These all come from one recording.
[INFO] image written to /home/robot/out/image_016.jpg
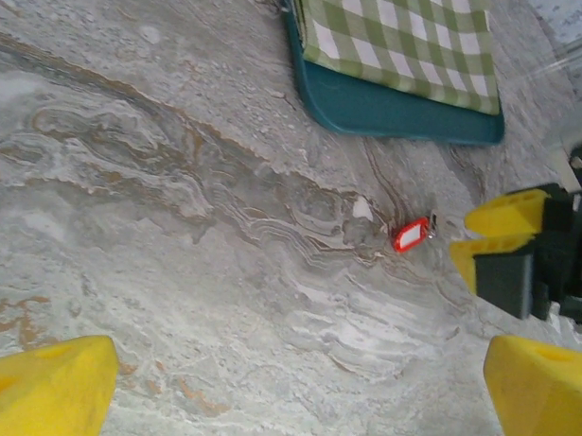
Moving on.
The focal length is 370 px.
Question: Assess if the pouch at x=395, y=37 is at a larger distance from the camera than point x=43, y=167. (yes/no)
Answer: yes

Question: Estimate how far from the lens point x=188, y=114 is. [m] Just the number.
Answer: 0.208

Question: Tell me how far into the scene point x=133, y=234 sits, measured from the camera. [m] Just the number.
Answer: 0.181

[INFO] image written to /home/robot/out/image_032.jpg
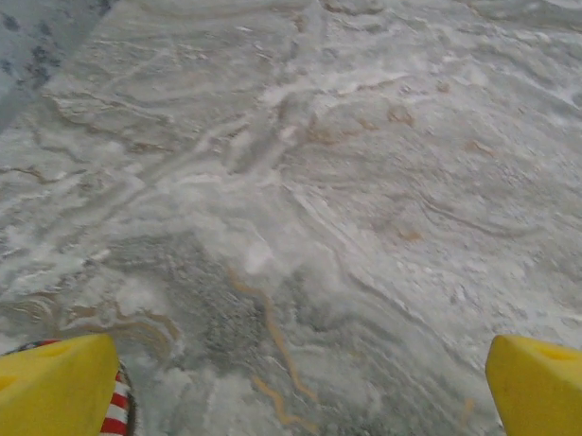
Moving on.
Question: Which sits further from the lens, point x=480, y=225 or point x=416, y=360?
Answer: point x=480, y=225

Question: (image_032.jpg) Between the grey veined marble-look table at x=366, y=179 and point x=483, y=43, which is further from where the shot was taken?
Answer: point x=483, y=43

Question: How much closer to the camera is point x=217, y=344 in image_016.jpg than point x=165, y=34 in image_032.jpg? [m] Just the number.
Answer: 0.075

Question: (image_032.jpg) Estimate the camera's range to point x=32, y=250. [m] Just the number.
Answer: 0.176

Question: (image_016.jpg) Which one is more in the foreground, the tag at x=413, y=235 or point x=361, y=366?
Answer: point x=361, y=366

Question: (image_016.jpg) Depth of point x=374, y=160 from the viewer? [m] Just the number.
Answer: 0.299

